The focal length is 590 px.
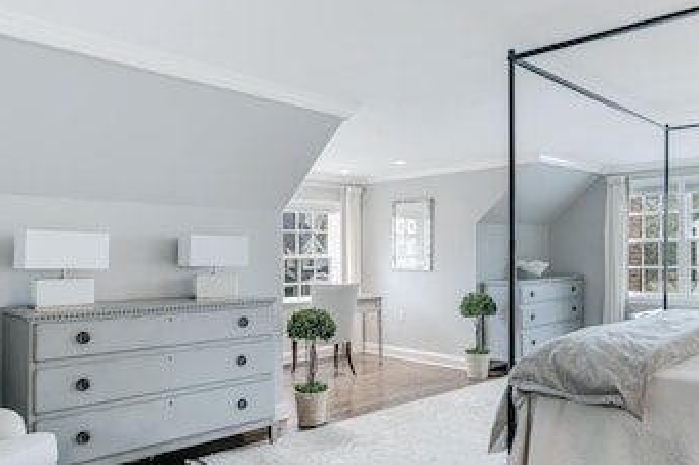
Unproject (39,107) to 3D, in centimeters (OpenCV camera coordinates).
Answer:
(-146, -60, 323)

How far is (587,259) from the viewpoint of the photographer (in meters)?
6.52

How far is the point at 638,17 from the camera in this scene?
246 centimetres

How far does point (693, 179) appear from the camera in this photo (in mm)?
5672

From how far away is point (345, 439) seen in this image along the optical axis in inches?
153

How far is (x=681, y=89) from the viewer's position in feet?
11.2

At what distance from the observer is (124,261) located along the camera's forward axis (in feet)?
12.9

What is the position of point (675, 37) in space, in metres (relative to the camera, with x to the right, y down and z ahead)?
(1.57, -0.94, 2.66)

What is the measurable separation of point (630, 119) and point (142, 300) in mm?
3595

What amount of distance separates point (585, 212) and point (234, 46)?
484 cm

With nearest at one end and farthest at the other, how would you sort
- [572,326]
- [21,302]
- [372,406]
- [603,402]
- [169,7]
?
1. [603,402]
2. [169,7]
3. [21,302]
4. [372,406]
5. [572,326]

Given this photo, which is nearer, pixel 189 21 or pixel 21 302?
pixel 189 21

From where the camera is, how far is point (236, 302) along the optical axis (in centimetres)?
381

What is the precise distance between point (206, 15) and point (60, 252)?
1.54m

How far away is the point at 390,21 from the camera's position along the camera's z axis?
2.63 metres

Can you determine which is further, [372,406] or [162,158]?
[372,406]

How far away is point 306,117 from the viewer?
3931 millimetres

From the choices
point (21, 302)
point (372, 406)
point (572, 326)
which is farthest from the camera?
point (572, 326)

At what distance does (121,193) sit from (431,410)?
2.59 metres

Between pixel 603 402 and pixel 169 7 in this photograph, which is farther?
pixel 169 7

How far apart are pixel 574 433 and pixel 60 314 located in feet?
8.33

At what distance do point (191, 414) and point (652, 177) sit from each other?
5.05m

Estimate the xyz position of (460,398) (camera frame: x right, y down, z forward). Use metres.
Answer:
(0.94, 1.39, 4.81)
